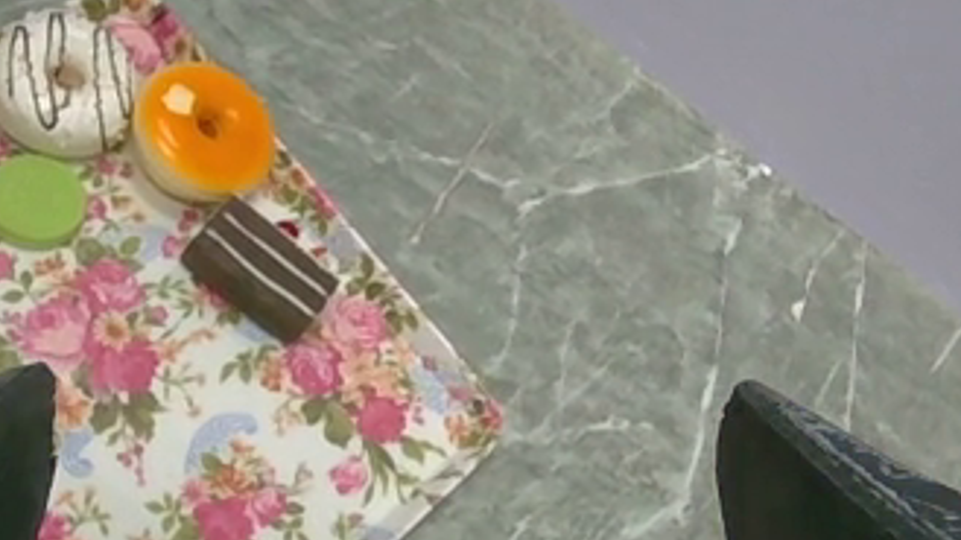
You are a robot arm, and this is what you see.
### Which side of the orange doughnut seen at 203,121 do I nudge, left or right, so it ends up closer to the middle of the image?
left

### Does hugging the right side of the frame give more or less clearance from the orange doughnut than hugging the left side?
more

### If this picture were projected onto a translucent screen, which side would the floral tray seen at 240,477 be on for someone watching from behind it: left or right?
right

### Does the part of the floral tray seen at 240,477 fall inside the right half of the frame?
no

